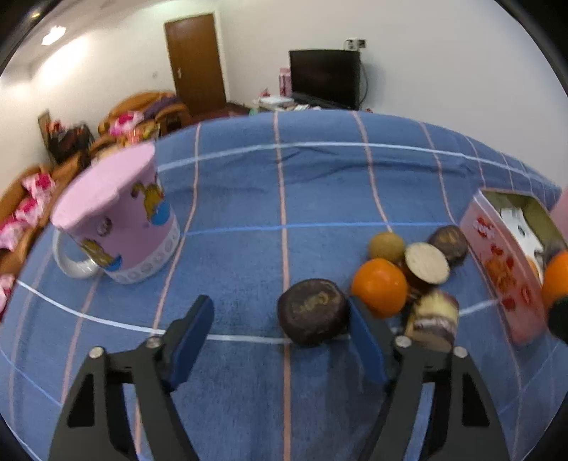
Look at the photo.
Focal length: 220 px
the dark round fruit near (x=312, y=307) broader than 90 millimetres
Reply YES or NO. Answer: NO
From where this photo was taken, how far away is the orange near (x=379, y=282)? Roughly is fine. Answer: ~110 millimetres
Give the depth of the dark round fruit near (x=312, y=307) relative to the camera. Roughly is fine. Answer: ~108 millimetres
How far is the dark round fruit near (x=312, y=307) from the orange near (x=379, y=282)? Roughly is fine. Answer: ~40 millimetres
